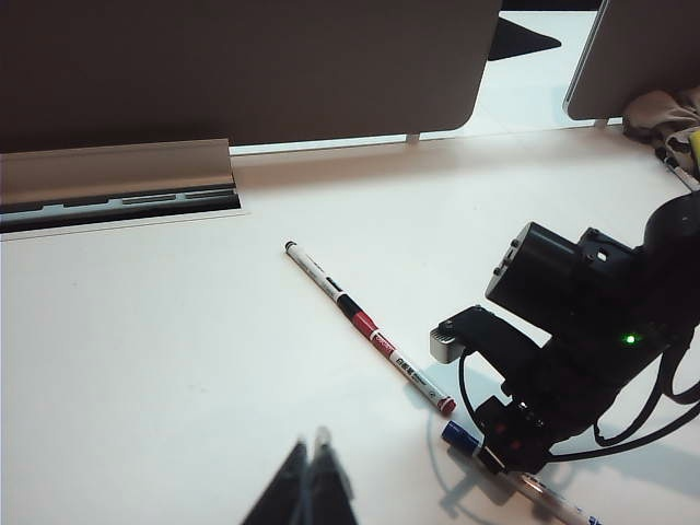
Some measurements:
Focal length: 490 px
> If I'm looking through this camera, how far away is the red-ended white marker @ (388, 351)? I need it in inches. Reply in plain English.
The depth is 20.4 inches.
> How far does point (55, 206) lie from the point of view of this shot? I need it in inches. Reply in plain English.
The depth is 26.4 inches.
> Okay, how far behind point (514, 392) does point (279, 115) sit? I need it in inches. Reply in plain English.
Something like 14.3 inches.
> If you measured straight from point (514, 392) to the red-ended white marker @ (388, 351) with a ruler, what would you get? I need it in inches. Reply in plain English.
6.2 inches or so.
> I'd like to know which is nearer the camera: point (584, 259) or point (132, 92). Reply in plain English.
Point (584, 259) is nearer the lens.
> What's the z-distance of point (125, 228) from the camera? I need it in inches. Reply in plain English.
Close to 25.4 inches.
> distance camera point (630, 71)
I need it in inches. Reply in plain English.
It's about 35.3 inches away.
